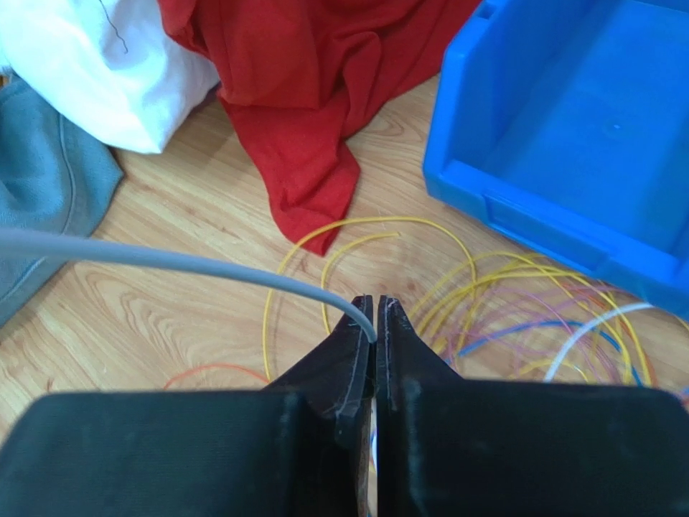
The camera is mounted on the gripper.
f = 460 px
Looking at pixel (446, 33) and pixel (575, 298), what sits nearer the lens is pixel (575, 298).
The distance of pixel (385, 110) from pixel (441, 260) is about 0.135 metres.
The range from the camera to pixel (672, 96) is 0.294 metres.
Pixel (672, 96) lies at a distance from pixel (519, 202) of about 0.158 metres.
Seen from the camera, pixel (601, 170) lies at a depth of 0.288 metres.
